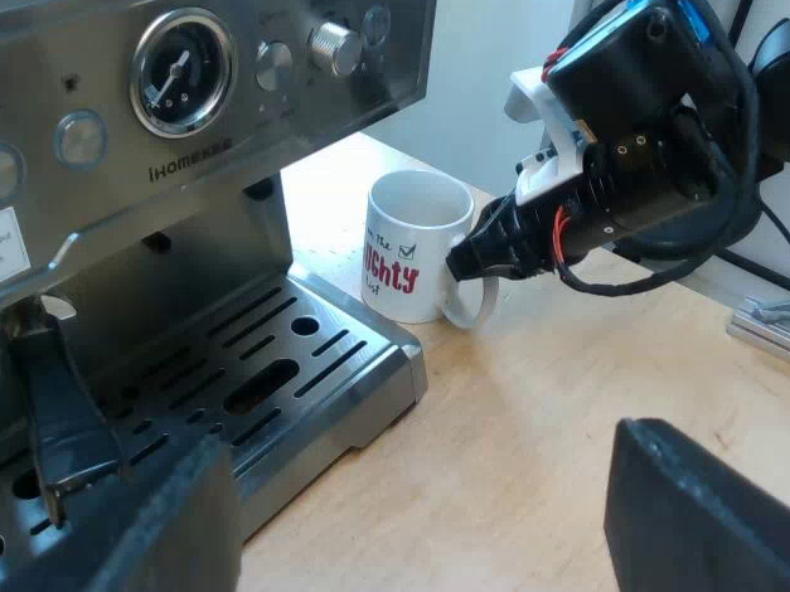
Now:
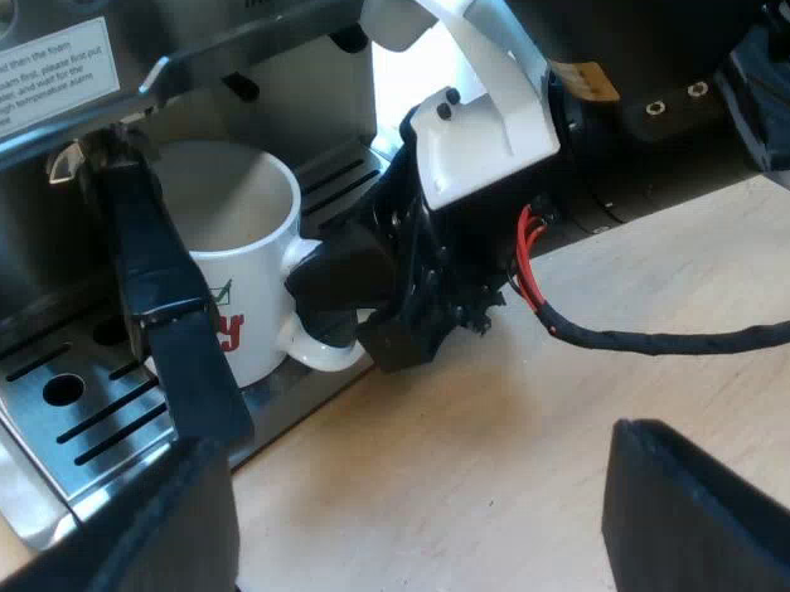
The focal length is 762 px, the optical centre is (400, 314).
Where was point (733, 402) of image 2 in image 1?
hidden
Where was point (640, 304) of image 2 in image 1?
[555, 404]
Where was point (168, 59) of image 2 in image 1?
[77, 235]
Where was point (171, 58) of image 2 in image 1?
[81, 233]
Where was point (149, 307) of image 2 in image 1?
[63, 475]
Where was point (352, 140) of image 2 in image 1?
[269, 269]
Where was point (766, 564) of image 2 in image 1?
on the gripper
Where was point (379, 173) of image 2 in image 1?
[297, 299]
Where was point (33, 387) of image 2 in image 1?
out of view
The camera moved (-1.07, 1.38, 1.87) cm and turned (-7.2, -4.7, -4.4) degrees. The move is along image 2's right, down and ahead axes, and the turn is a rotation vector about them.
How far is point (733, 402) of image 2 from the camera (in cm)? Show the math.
Match in image 1: hidden, so can't triangulate
Depth by eye ≈ 47.8 cm
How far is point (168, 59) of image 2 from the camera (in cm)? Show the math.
Match in image 1: (77, 235)
Lens distortion: small
With the camera's turn undone = (77, 235) rotated by (7.2, 4.7, 4.4) degrees = (153, 118)
Disparity in y = 118 - 59 = 59 px
Pixels from centre = 118 - 314 = -196 px
Depth = (focal length · move down - pixels from centre · move ahead) / disparity = (762 · 1.38 - (-196) · 1.87) / 59 = (1051.56 - (-366.52)) / 59 = 1418.08 / 59 = 24.0 cm
